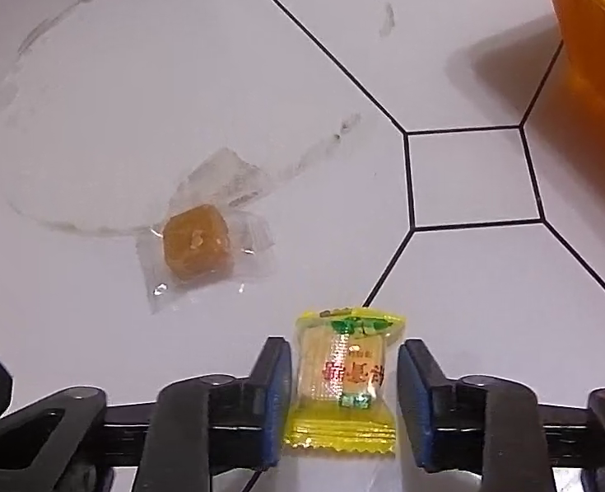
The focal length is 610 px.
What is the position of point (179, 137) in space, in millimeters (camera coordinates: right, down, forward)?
(-52, -45, 252)

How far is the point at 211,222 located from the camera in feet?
0.67

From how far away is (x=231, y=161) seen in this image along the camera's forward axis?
0.24 metres

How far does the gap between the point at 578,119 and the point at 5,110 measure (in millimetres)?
274

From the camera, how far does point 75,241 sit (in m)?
0.23

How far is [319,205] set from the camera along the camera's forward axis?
0.22 meters

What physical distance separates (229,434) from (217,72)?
0.21 metres

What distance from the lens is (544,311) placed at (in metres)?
0.18

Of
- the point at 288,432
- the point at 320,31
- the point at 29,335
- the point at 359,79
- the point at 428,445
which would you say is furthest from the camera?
the point at 320,31

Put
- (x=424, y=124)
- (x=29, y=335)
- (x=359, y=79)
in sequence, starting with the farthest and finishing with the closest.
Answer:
1. (x=359, y=79)
2. (x=424, y=124)
3. (x=29, y=335)

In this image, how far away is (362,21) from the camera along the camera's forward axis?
0.908 ft

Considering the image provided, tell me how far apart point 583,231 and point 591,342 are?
0.137ft

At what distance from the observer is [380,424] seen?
0.531ft

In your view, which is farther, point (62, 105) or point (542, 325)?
point (62, 105)

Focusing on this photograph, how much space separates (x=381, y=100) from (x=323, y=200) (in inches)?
2.16

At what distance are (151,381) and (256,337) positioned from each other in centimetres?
3.7

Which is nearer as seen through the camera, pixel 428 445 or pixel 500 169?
pixel 428 445

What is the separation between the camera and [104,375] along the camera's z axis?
0.637 ft

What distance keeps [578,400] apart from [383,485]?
61mm

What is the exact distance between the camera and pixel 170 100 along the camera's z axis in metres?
0.27

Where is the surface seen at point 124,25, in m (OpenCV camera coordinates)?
(-0.099, -0.119, 0.313)

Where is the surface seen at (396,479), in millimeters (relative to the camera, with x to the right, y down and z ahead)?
(25, 65, 160)

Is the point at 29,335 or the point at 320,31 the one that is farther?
the point at 320,31
